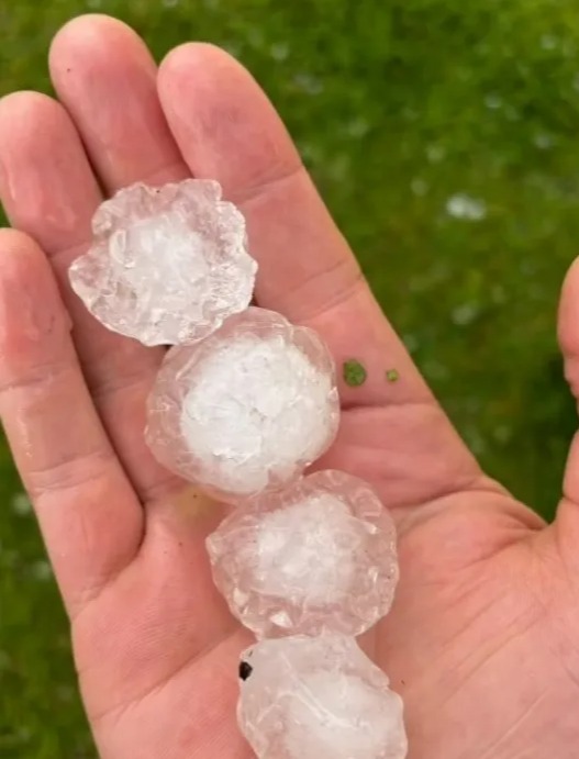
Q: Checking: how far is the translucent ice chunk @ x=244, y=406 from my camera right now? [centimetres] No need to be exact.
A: ~28 cm
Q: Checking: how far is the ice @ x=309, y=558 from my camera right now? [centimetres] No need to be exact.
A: ~28 cm
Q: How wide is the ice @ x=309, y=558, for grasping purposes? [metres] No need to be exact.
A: ~0.03 m
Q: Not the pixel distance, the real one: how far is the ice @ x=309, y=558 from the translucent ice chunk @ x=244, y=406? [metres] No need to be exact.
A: ~0.03 m
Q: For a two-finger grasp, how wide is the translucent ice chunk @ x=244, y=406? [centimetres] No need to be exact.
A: ~3 cm
